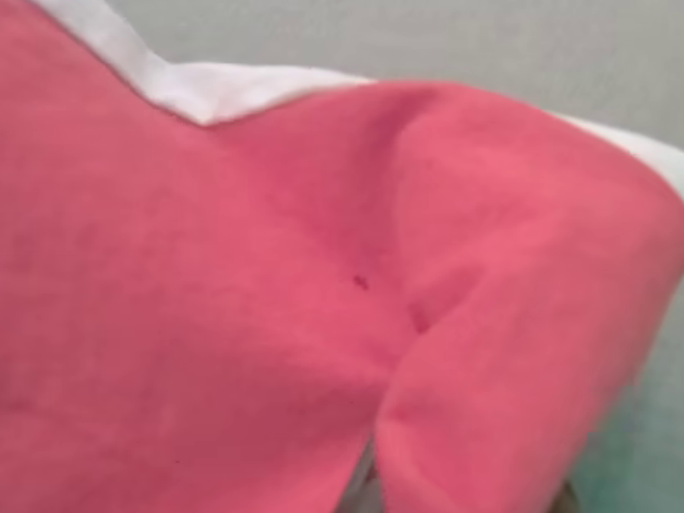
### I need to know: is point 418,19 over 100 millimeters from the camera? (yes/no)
yes

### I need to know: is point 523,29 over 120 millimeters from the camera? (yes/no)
yes

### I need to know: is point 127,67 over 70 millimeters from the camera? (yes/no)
yes

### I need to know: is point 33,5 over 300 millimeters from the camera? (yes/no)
no

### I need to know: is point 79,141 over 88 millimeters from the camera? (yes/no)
yes

